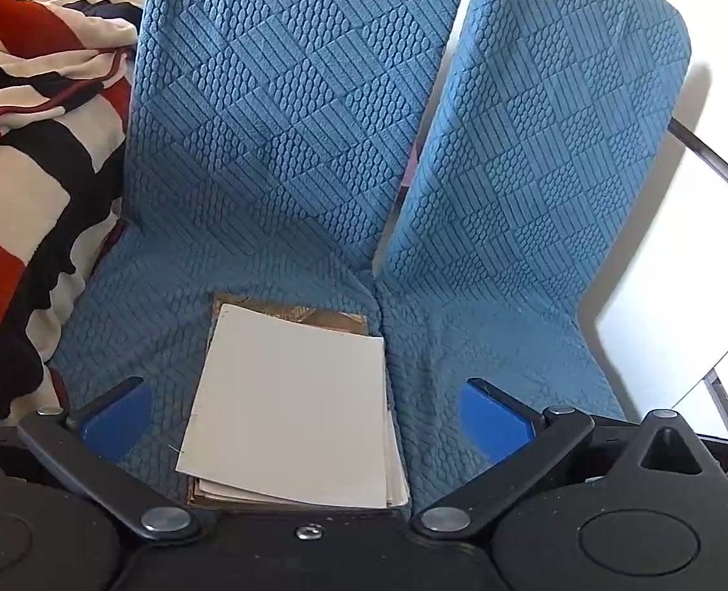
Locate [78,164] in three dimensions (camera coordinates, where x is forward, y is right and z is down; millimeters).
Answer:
(446, -315, -144)

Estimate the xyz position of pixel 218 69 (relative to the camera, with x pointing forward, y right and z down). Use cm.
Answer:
(49.8, -16.8, -26.6)

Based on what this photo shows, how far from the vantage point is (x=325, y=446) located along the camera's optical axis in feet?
1.329

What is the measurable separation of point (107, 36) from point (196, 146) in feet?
0.828

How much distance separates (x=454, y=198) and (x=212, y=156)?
12.30 inches

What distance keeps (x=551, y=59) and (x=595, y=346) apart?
53.9 cm

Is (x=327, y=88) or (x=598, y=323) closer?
(x=327, y=88)

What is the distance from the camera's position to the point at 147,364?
447 mm

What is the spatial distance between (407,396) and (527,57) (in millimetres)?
424

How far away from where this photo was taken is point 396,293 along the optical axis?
660mm

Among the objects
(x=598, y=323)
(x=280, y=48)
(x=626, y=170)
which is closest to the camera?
(x=280, y=48)

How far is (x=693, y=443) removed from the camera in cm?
7.7

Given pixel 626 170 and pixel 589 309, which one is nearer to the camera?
pixel 626 170

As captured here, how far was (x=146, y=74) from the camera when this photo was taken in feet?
1.581

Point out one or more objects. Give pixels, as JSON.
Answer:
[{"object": "brown patterned book", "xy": [310, 318]}]

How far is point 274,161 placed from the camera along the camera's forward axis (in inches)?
22.88

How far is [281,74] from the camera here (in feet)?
1.676

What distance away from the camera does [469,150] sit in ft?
1.826
